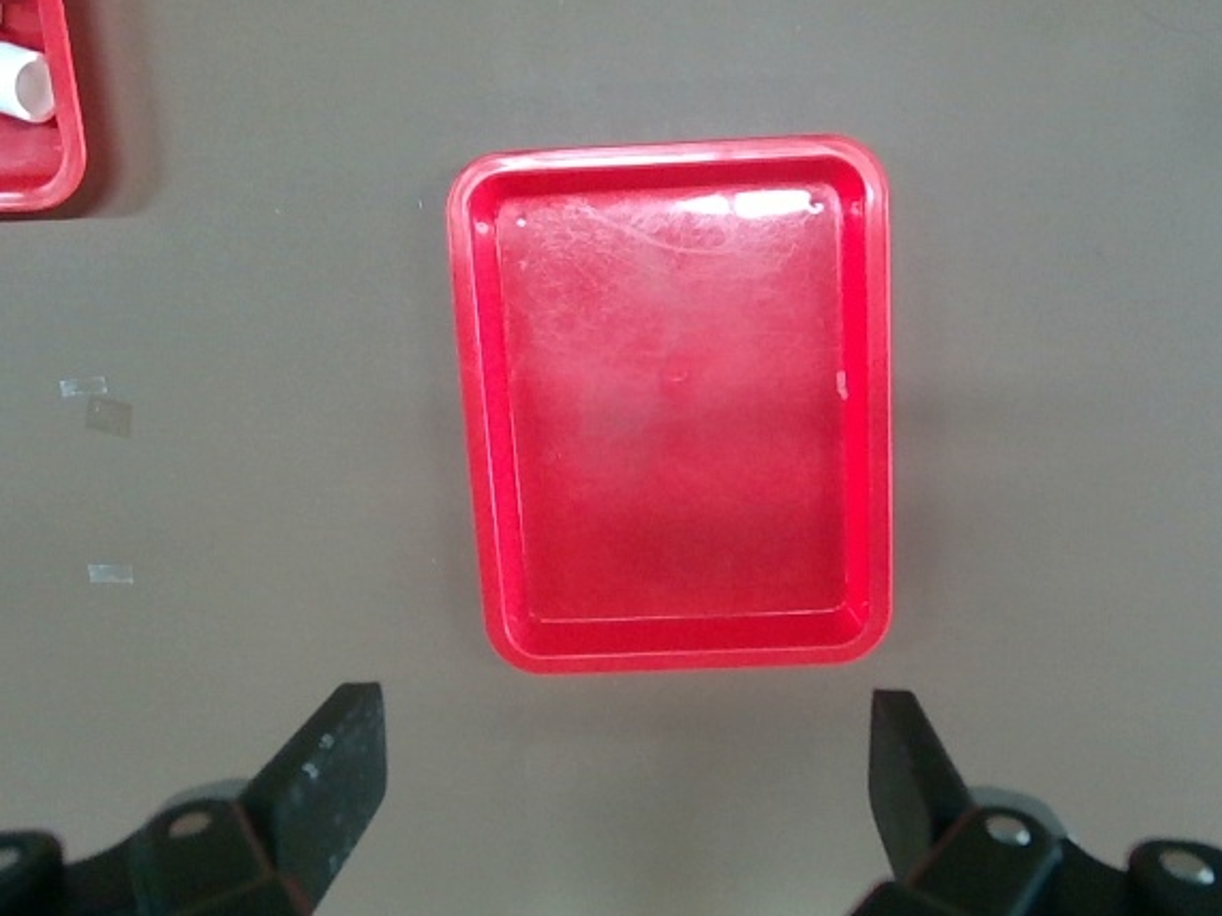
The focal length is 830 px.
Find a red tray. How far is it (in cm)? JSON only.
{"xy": [673, 307], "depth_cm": 53.2}
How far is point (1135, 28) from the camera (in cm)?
49.8
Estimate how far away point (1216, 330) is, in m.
0.527
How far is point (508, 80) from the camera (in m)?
0.511
